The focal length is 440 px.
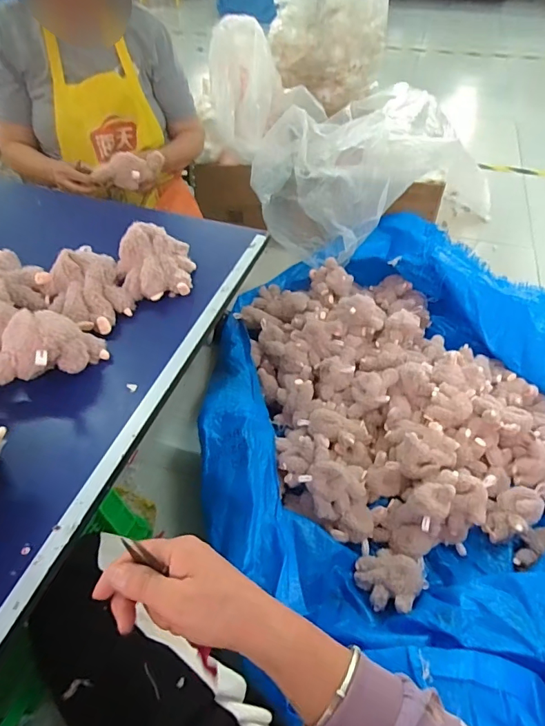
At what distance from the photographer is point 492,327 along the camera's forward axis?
1142mm

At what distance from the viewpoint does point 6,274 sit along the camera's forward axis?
0.602 metres

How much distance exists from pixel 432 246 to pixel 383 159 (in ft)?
0.907

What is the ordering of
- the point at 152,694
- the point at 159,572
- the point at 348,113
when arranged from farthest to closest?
1. the point at 348,113
2. the point at 152,694
3. the point at 159,572

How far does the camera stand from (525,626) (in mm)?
681

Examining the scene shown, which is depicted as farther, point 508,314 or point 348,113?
point 348,113

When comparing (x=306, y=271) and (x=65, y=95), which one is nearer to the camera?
(x=65, y=95)

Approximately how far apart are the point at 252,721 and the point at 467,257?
4.024 feet

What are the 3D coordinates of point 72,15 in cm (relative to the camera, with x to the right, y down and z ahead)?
(-39.6, -68.9, 88.4)

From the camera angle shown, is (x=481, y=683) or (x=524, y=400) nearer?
(x=481, y=683)

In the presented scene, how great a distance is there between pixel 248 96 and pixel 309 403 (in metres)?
1.075

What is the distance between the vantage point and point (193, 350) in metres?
0.588

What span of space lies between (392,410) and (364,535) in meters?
0.278

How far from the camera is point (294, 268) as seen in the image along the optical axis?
140.0cm

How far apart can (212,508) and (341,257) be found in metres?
0.785

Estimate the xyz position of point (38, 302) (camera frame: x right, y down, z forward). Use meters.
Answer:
(-0.323, -0.084, 0.613)

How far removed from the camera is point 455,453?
94.7 cm

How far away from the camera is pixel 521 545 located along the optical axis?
2.947ft

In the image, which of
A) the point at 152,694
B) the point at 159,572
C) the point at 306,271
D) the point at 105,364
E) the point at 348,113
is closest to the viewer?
the point at 159,572

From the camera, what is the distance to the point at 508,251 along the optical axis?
1.596 metres

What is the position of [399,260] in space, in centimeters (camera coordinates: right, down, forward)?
(37.1, -29.9, 128.8)

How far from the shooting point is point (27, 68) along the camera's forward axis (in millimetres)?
951

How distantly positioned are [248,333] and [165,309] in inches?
23.32
